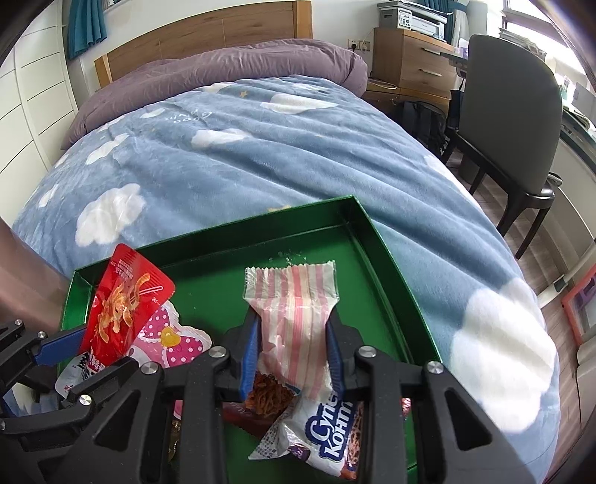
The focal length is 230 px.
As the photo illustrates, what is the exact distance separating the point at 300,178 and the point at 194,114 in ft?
1.41

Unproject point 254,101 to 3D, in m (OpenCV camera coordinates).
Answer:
(-0.094, -0.385, 0.501)

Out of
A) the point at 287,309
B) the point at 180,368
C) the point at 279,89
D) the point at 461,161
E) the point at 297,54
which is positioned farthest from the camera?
the point at 461,161

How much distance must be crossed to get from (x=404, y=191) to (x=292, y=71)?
0.84 meters

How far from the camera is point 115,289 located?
116 millimetres

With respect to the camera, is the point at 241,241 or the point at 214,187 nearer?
the point at 241,241

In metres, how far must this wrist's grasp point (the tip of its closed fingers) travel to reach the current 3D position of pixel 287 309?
0.03

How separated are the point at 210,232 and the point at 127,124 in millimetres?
753

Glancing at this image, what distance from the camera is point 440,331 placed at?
13.6 cm

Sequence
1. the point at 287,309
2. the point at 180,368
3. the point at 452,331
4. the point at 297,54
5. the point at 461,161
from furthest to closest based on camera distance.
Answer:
1. the point at 461,161
2. the point at 297,54
3. the point at 452,331
4. the point at 287,309
5. the point at 180,368

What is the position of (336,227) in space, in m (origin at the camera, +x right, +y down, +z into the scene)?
(0.041, -0.020, 0.205)

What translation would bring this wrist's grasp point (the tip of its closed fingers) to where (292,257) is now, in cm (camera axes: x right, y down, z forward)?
(0.0, -3.0, 6.2)

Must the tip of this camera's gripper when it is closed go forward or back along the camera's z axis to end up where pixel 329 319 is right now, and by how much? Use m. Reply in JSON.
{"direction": "back", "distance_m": 0.030}

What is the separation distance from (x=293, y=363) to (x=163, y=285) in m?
0.09

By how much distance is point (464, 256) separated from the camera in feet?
0.57

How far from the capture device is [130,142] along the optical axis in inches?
16.26

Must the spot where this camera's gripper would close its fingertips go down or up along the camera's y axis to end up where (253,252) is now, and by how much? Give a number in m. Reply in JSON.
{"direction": "up", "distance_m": 0.033}

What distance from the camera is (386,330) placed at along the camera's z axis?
146 millimetres

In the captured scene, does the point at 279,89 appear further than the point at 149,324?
Yes

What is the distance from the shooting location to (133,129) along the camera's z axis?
1.612 feet

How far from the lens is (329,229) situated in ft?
0.67

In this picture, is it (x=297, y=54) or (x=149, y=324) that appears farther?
(x=297, y=54)

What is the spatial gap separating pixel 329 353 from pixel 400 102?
4.973ft

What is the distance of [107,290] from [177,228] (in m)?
0.11

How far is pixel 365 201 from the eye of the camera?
21.7 centimetres

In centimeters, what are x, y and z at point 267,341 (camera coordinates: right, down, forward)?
(-1.1, 4.2, 9.8)

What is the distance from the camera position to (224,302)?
0.560ft
